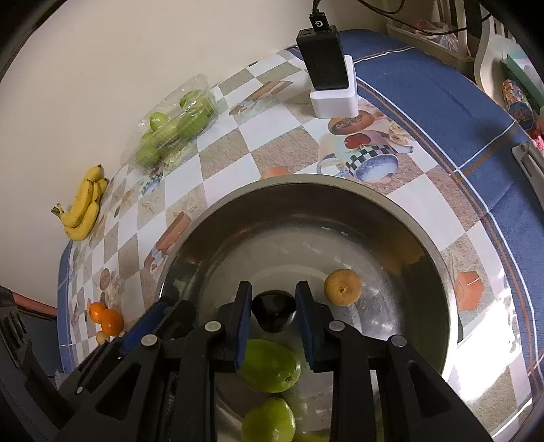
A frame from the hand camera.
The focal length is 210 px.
How far apart, point to point, are the small tan rough-skinned fruit at column 342, row 287 and the dark tapered fruit at column 274, row 315?
(1) 45 mm (2) 87 mm
-> 1
Tell me the distance from the viewpoint to the dark tapered fruit at column 274, row 315.
(1) 26 mm (2) 55 mm (3) 115 mm
-> 3
What's the z-distance of the small tan rough-skinned fruit at column 342, row 287 from the camera?
(1) 55 mm (2) 263 mm (3) 120 mm
-> 3
Find the distance between the spot at pixel column 125, row 259 and the camera.
(1) 261 mm (2) 138 mm
-> 1
